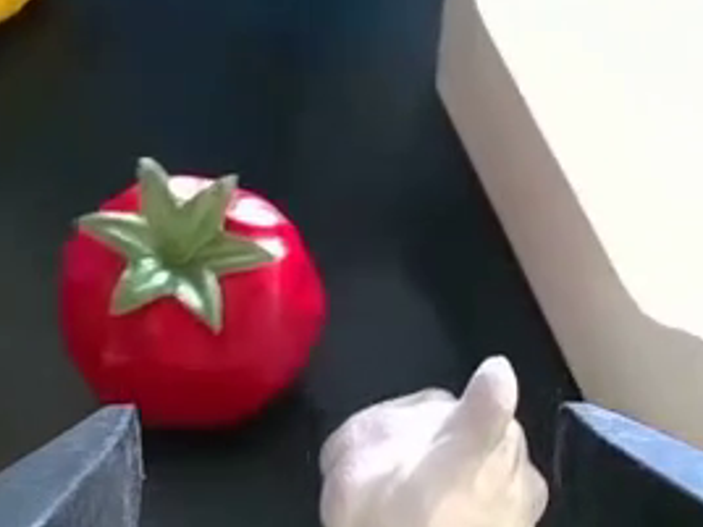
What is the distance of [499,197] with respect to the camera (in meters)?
0.284

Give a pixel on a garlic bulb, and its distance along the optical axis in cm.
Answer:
[434,509], 19.8 cm

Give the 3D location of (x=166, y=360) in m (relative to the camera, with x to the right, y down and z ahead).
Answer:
(-0.044, 0.023, 0.202)

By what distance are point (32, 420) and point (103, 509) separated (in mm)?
174

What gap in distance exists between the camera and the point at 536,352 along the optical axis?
0.894 ft

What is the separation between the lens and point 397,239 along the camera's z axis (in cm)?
28.8

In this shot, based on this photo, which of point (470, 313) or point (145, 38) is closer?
point (470, 313)

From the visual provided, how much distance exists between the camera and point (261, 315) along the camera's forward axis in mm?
208

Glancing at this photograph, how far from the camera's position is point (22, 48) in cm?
31.2

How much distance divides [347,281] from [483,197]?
5.9 centimetres

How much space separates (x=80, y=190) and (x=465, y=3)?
0.138 metres

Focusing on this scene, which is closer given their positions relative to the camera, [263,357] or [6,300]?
[263,357]

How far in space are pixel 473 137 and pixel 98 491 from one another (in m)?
0.227

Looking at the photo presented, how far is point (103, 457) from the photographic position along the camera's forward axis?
8.4 cm

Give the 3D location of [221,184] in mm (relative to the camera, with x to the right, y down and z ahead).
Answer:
(-33, -19, 213)

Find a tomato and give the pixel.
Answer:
(190,300)

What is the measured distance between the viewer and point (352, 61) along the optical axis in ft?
1.065

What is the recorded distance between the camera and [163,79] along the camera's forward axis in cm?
31.1

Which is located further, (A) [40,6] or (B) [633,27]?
(A) [40,6]
